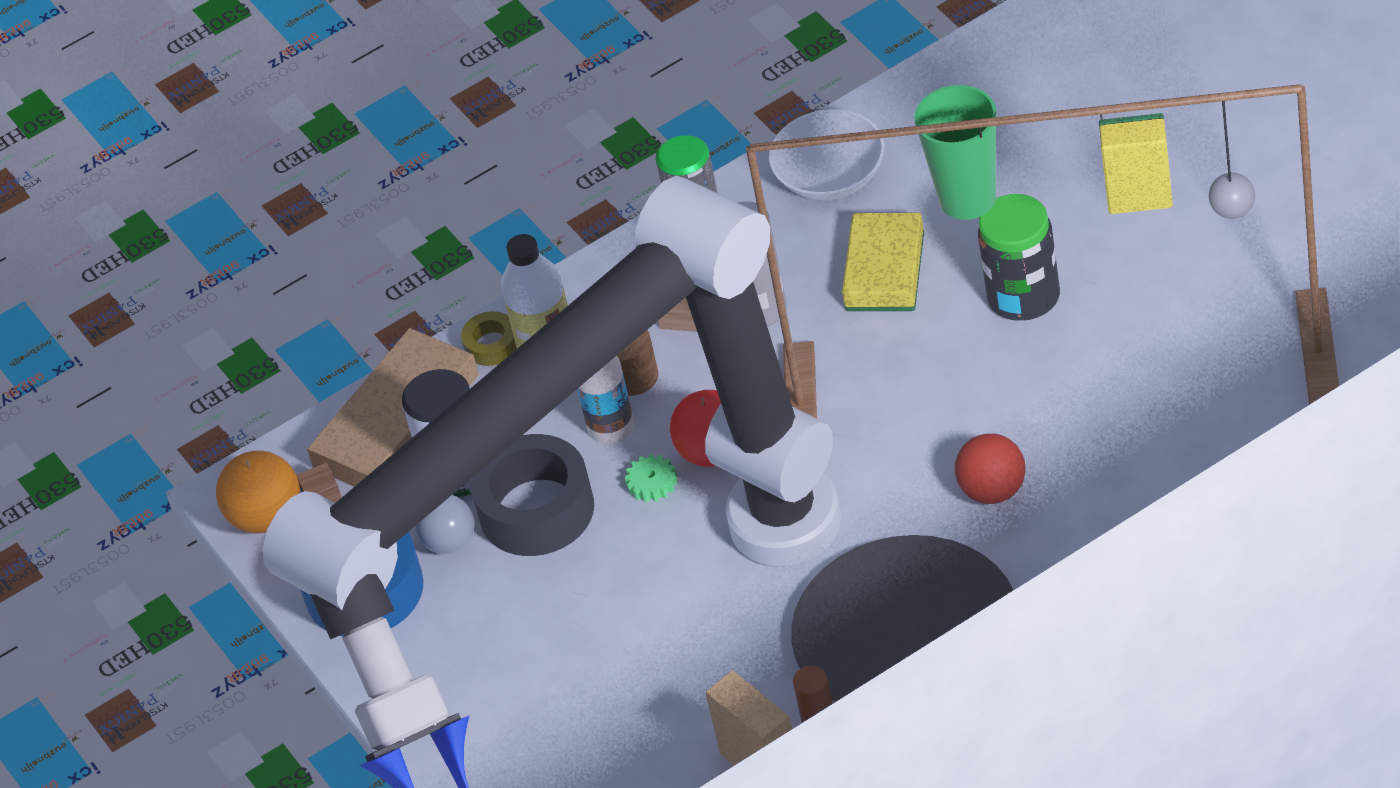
- camera depth of the cup at x=960, y=150: 4.26 metres
- range to the sponge at x=1135, y=163: 4.23 metres
- deeper object, the box at x=743, y=718 vs the spot at pixel x=319, y=384: the spot at pixel x=319, y=384
- the spot at pixel x=1087, y=34 camera range: 4.81 metres
- deeper object, the spot at pixel x=853, y=247 vs the spot at pixel x=634, y=205: the spot at pixel x=634, y=205
